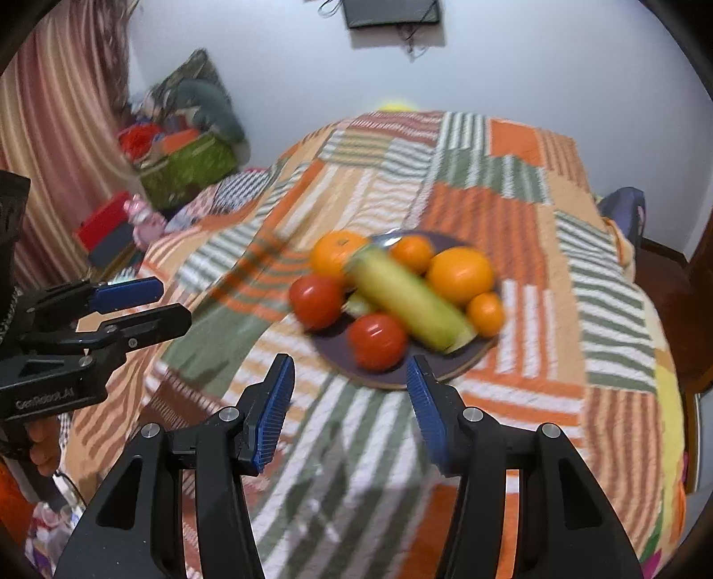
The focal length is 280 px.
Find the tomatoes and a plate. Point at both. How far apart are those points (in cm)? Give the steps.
Tomatoes: at (377, 340), depth ≈ 19.7 cm
Plate: at (392, 380), depth ≈ 20.1 cm
Gap in the image plane ≈ 3.4 cm
Depth gap = 20.1 − 19.7 = 0.4 cm
Distance = √(gap in the image plane² + depth gap²) = √(3.4² + 0.4²) = 3.4 cm
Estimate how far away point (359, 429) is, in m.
0.185
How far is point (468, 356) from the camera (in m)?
0.196
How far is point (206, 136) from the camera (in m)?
1.188
